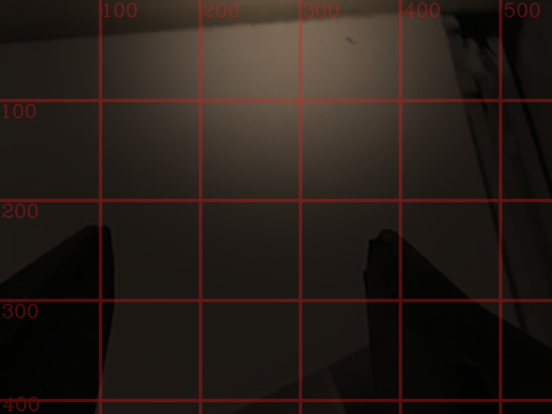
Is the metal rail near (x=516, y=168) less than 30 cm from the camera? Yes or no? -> No.
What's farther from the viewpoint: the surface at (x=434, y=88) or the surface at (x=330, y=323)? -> The surface at (x=434, y=88).
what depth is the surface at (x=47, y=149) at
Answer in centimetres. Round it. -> 54 cm.
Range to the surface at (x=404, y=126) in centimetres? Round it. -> 54 cm.
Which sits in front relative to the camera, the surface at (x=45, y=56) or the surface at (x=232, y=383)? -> The surface at (x=232, y=383).
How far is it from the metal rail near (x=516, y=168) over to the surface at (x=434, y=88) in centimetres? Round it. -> 8 cm.
